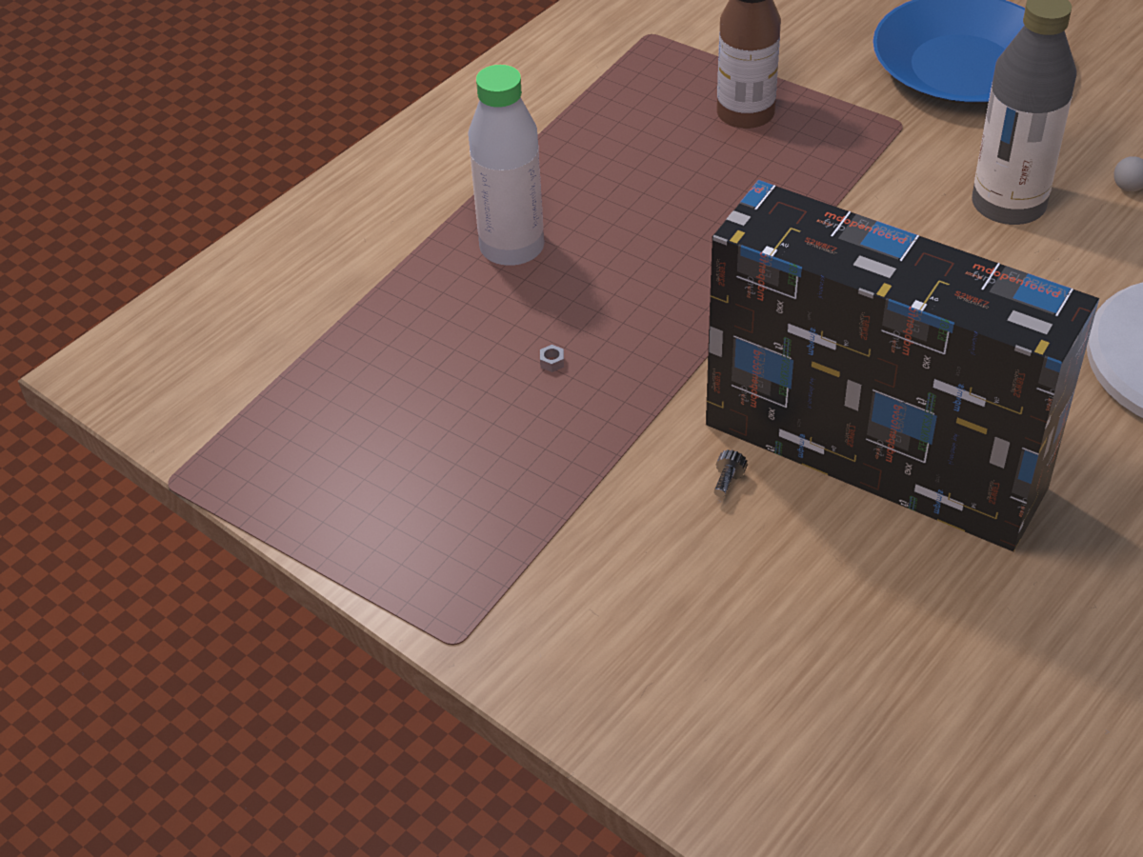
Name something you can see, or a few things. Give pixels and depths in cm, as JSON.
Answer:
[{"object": "bolt", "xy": [729, 469], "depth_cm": 107.4}, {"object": "bottle", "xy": [1026, 117], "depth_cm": 117.0}]

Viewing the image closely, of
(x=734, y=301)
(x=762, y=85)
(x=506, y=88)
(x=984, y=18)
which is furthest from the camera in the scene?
(x=984, y=18)

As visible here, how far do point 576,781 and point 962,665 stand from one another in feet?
0.774

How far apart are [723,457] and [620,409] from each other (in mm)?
88

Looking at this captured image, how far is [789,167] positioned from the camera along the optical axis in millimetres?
1292

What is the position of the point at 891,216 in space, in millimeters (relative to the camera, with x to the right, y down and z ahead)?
(236, -157, 1252)

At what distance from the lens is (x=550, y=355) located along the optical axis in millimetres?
1162

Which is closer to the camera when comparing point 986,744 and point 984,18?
point 986,744

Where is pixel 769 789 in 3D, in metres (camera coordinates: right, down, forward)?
(0.109, 0.199, 0.933)

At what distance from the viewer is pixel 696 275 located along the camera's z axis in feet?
3.983

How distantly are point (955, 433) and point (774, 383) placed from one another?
119 mm

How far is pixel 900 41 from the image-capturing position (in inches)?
54.35

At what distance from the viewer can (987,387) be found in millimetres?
957

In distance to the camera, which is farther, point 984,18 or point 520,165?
point 984,18

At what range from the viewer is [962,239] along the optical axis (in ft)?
4.043

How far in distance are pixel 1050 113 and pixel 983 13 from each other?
26.0 cm

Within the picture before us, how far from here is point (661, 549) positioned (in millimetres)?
1049

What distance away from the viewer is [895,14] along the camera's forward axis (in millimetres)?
1388
